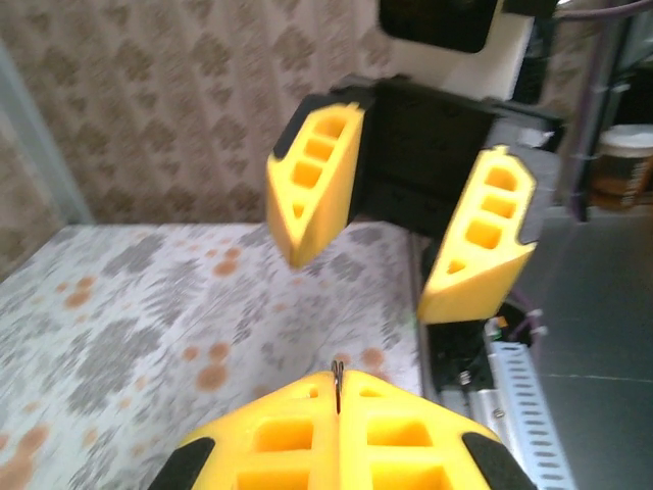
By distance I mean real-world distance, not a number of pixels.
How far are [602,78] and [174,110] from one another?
708 mm

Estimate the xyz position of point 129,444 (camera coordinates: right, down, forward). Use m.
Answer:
(-0.221, 0.219, 0.432)

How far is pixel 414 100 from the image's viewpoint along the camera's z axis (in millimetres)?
160

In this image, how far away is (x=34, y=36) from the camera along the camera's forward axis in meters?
0.671

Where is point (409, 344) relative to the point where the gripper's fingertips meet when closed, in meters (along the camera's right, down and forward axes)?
(0.101, 0.093, 0.417)

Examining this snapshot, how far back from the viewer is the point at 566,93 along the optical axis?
64.2 cm

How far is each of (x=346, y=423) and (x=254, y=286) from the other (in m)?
0.573

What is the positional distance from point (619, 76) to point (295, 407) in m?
0.731

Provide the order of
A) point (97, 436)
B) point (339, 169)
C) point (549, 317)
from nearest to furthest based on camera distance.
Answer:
point (339, 169)
point (97, 436)
point (549, 317)

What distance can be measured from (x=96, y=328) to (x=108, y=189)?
38.2 centimetres

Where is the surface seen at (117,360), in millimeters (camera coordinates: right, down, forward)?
(-284, 154, 528)

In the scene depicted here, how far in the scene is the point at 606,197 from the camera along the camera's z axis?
0.704m

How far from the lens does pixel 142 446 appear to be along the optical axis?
1.408 ft

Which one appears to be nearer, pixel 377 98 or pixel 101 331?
pixel 377 98

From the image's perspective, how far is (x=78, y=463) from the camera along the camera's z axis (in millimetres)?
419

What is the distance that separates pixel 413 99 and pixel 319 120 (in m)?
0.041

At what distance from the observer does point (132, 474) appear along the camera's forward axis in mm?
406

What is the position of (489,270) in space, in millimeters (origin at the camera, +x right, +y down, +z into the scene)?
(47, 7, 116)

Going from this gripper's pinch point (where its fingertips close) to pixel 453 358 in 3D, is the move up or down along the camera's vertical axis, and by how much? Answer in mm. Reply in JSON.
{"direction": "down", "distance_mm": 102}

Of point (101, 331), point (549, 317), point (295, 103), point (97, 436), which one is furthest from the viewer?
point (295, 103)

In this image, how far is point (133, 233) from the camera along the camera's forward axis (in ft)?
2.577

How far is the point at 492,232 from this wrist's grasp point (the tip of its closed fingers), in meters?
0.070

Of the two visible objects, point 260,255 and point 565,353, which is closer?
point 565,353

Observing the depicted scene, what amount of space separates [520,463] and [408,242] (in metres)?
0.377

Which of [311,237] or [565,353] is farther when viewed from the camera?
[565,353]

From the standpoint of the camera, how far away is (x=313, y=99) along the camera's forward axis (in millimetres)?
157

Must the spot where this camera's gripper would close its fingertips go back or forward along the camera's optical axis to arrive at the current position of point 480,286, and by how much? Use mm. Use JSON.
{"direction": "forward", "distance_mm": 27}
